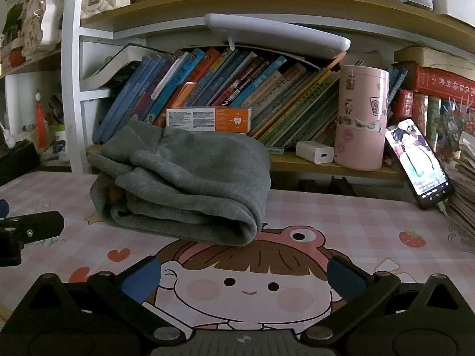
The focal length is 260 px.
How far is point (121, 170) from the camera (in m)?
0.250
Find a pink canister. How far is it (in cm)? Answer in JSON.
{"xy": [361, 118], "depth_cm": 34.6}
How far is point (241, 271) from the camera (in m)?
0.225
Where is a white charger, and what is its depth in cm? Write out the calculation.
Location: (315, 153)
Edge pixels: (295, 147), (333, 158)
Size in pixels = sqrt((333 - 295)**2 + (158 - 147)**2) = 40 px
True size ~ 6.5 cm
Depth = focal length * true size / size in pixels = 260 * 6.5 / 40 = 42.2 cm
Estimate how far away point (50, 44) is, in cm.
39.8
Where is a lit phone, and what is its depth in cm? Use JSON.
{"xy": [418, 163], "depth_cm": 35.6}
